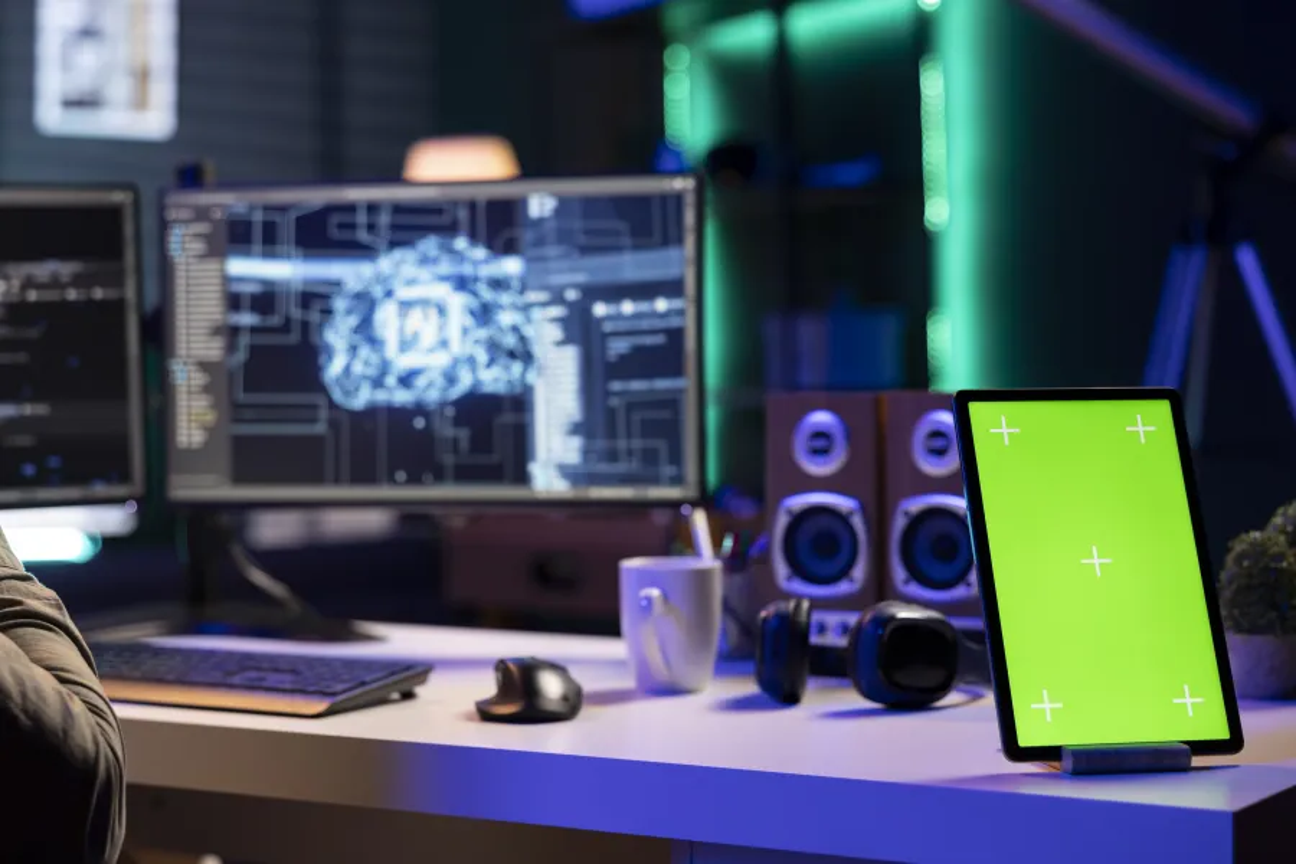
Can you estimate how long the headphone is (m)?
about 0.19 metres
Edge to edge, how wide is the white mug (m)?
about 0.11 metres
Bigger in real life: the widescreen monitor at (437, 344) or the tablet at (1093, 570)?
the widescreen monitor
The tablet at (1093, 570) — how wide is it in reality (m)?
about 0.17 metres
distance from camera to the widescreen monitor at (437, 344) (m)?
about 2.29 metres
